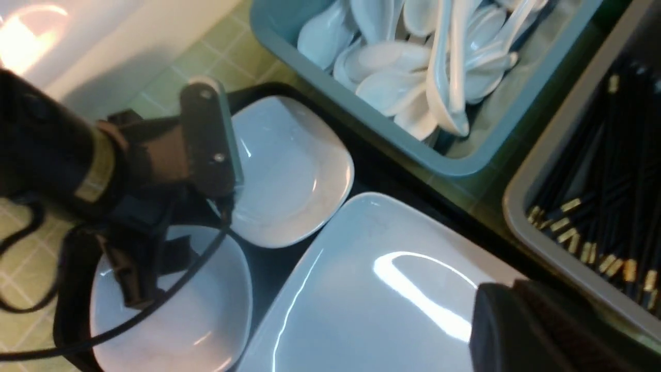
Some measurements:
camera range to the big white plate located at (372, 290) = 41 cm
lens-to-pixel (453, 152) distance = 40 cm
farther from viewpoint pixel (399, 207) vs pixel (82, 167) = pixel (399, 207)
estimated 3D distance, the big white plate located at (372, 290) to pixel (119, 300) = 21 cm
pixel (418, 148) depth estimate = 36 cm
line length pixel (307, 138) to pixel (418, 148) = 11 cm
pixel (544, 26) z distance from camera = 45 cm
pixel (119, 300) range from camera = 39 cm
